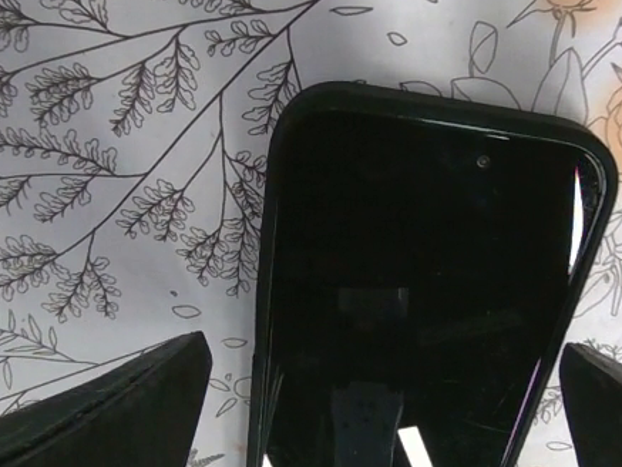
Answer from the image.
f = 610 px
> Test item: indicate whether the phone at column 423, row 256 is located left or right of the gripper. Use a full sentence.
In this image, the phone at column 423, row 256 sits on the gripper's right.
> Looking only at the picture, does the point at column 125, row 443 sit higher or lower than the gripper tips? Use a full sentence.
In the picture, the point at column 125, row 443 appears lower than the gripper tips.
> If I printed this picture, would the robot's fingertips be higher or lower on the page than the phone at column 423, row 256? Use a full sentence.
The robot's fingertips are lower in the picture.
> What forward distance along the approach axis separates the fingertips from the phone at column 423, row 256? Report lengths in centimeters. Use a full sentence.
The phone at column 423, row 256 lies ahead of the gripper tips, along the gripper axis, by 1.2 cm.
